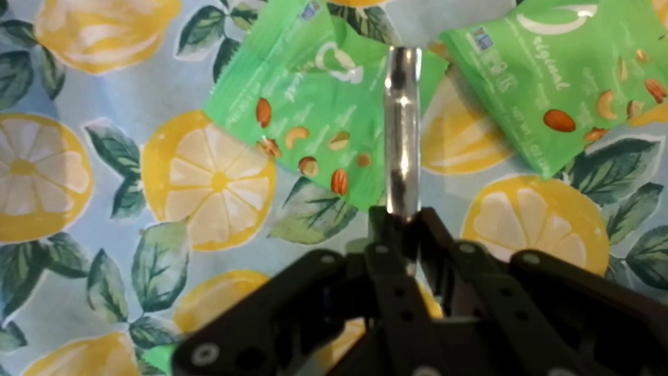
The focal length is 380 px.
- Jaw opening for the spoon at (402, 133)? In metres, please. Just the number.
= 0.014
- What size is the spoon at (402, 133) along its longest edge? In metres, please. Just the number.
= 0.073
